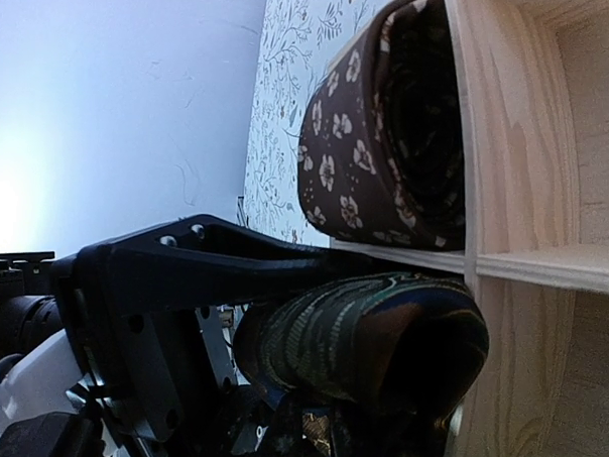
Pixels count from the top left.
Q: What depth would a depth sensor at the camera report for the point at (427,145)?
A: 7.7 cm
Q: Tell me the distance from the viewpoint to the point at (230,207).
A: 78.4 cm
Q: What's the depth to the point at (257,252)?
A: 12.8 cm
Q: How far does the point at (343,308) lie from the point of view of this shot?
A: 7.5 cm
